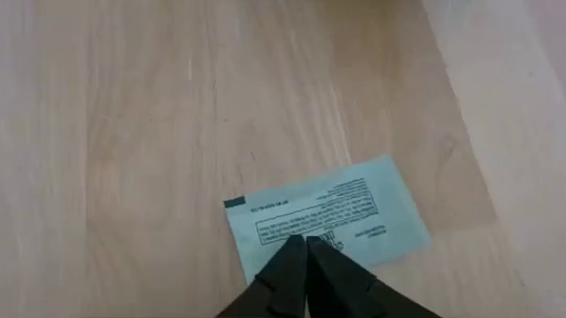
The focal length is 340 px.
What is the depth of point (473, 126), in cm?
12.9
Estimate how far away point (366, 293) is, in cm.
6.7
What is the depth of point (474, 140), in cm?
12.8
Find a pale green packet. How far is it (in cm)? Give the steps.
Location: (326, 215)
Edge pixels: (238, 252), (413, 202)
Size in the image = sqrt((413 - 238)**2 + (252 - 202)**2) = 182 px
True size ~ 6.3 cm
Depth = focal length * true size / size in the image = 340 * 6.3 / 182 = 11.8 cm
